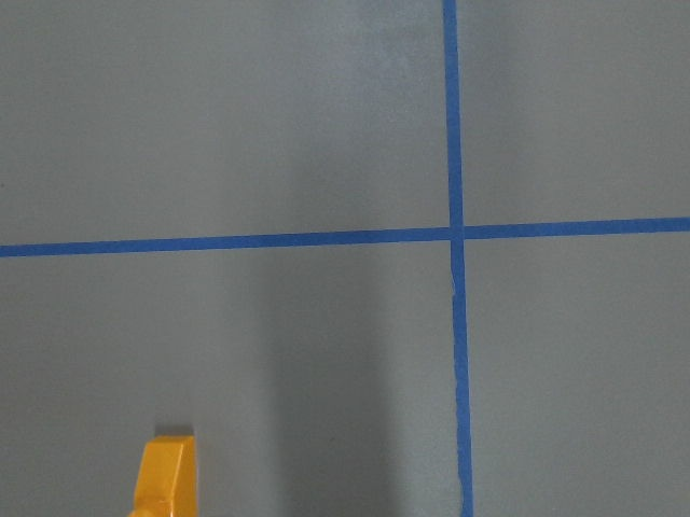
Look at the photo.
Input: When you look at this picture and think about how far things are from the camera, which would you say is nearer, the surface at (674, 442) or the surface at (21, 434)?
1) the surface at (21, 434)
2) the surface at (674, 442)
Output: 2
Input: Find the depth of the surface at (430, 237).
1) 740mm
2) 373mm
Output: 2
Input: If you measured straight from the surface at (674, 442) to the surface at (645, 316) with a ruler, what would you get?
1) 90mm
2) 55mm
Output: 1
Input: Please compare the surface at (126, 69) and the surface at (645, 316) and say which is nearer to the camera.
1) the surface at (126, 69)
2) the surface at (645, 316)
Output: 2
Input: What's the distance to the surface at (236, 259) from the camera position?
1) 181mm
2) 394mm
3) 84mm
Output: 2
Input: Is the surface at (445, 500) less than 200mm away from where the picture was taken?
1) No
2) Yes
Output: 1
